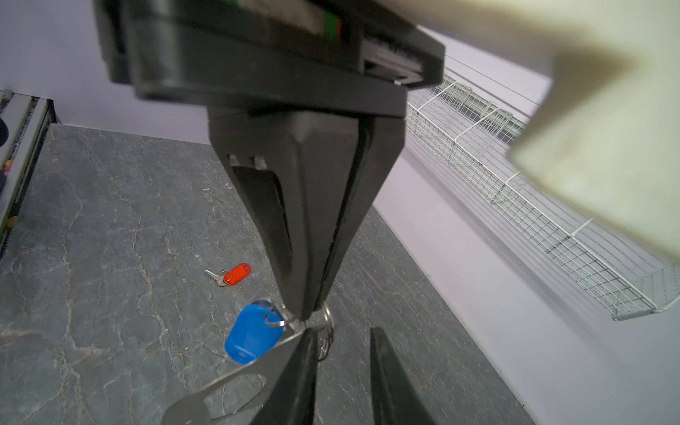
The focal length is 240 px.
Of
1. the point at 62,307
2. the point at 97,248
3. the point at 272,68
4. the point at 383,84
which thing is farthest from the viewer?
the point at 97,248

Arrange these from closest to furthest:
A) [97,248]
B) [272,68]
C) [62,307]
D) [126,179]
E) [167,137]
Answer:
[272,68], [62,307], [97,248], [126,179], [167,137]

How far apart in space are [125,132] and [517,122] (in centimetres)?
81.9

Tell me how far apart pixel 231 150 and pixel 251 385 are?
32.4 centimetres

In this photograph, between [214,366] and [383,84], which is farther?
[214,366]

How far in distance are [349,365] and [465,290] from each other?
370mm

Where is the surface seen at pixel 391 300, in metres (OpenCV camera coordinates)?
(0.111, 0.177, 0.520)

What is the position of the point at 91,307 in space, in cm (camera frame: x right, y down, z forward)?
(-29.4, 10.5, 29.1)

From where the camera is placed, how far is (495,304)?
55.2cm

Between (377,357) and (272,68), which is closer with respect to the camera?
(272,68)

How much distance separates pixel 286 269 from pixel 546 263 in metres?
0.593

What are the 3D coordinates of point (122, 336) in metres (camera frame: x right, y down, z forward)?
(-0.253, 0.134, 0.286)

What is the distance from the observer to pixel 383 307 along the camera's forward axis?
497 millimetres

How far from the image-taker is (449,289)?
2.047 ft

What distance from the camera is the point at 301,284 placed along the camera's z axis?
9.2 centimetres

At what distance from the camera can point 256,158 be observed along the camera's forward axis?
0.076m

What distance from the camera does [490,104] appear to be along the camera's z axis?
51.6 cm

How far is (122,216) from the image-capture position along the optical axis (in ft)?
1.253

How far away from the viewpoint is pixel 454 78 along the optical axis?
576 mm

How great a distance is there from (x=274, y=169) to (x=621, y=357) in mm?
660

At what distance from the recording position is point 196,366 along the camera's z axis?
29.7 cm

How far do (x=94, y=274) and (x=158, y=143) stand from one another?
0.319 metres

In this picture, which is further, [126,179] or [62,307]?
[126,179]
